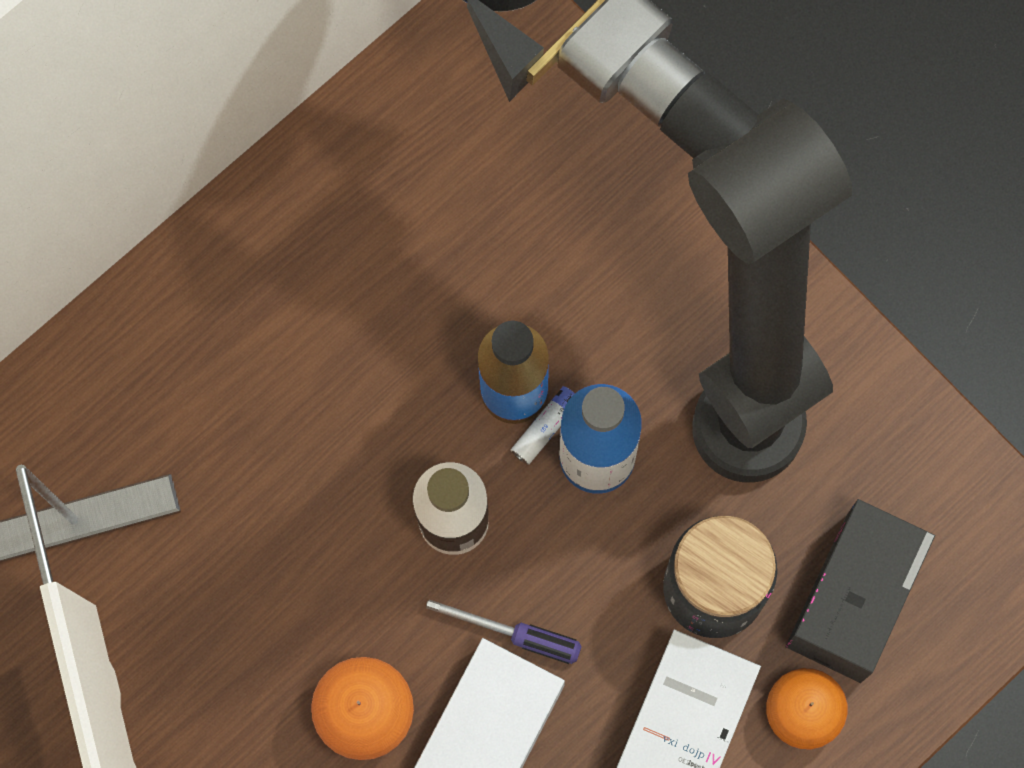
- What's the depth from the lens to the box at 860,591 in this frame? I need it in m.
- Roughly 1.81 meters.
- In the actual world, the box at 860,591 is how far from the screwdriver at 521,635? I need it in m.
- Roughly 0.26 meters.
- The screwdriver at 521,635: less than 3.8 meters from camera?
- Yes.
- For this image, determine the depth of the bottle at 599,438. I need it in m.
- Roughly 1.76 meters.
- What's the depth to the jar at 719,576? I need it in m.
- Roughly 1.77 meters.
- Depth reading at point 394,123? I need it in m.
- Roughly 1.97 meters.
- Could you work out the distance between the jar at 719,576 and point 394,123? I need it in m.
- Roughly 0.47 meters.
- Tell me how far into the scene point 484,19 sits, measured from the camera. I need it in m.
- Roughly 1.64 meters.
